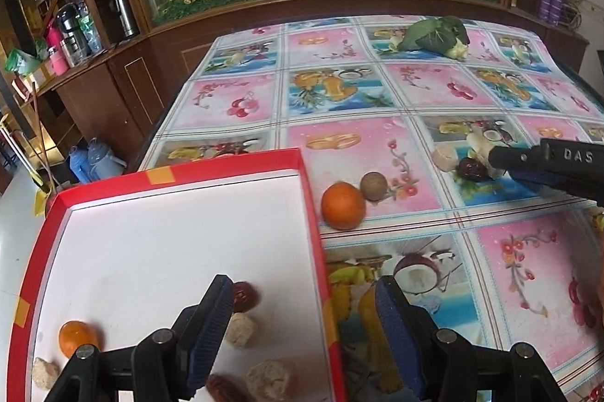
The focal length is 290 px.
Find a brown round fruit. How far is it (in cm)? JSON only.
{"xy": [373, 186], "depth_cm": 20.9}
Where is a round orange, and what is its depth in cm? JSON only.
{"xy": [343, 205], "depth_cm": 18.8}
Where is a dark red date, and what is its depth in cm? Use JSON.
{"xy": [245, 295], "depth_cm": 16.1}
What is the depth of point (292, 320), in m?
0.16
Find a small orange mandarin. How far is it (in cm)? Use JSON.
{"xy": [76, 337], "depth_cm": 12.6}
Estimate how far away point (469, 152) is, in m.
0.24
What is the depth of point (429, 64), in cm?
37.2
